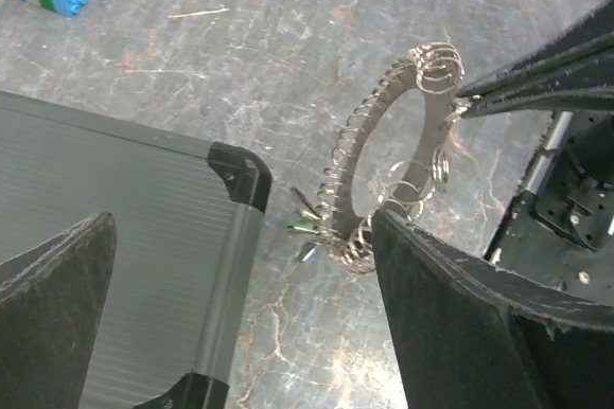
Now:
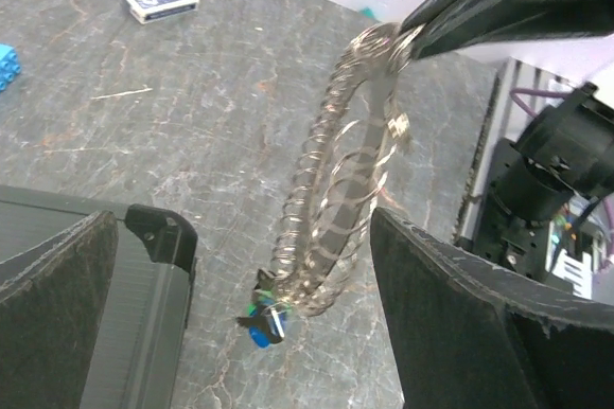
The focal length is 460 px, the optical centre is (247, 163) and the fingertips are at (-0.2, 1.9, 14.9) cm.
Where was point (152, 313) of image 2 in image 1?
[230, 249]
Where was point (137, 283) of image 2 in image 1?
[217, 220]
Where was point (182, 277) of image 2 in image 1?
[258, 217]
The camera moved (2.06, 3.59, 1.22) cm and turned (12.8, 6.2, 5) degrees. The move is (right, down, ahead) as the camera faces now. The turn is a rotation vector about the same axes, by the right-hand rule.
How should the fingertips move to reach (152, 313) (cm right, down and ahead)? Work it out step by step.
Same point in image 1: (230, 249)
Lens distortion: small
Without the rotation = (230, 249) rotated by (-12.8, -6.2, -5) degrees = (190, 367)
Disparity in y = 367 − 313 = 54 px
Pixels from centre = 367 − 163 = 204 px
Depth = (focal length × move down − pixels from centre × move ahead) / disparity = (460 × 3.59 − 204 × 1.22) / 54 = (1651.4 − 248.88) / 54 = 1402.52 / 54 = 26.0 cm
Right of the camera = (x − centre x) × depth / focal length = (152 − 247) × 26.0 / 460 = -5.4 cm
Down from the camera = (y − centre y) × depth / focal length = (313 − 163) × 26.0 / 460 = 8.5 cm
Offset = (right, down, depth) − fingertips = (-5.4, 8.5, 26.0) − (-0.2, 1.9, 14.9) = (-5.2, 6.6, 11.1) cm
Between the fingers? no
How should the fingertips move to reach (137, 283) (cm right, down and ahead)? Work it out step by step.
Same point in image 1: (217, 220)
Lens distortion: small
Without the rotation = (217, 220) rotated by (-12.8, -6.2, -5) degrees = (173, 336)
Disparity in y = 336 − 283 = 53 px
Pixels from centre = 336 − 163 = 173 px
Depth = (focal length × move down − pixels from centre × move ahead) / disparity = (460 × 3.59 − 173 × 1.22) / 53 = (1651.4 − 211.06) / 53 = 1440.34 / 53 = 27.2 cm
Right of the camera = (x − centre x) × depth / focal length = (137 − 247) × 27.2 / 460 = -6.5 cm
Down from the camera = (y − centre y) × depth / focal length = (283 − 163) × 27.2 / 460 = 7.1 cm
Offset = (right, down, depth) − fingertips = (-6.5, 7.1, 27.2) − (-0.2, 1.9, 14.9) = (-6.3, 5.2, 12.3) cm
Between the fingers? no
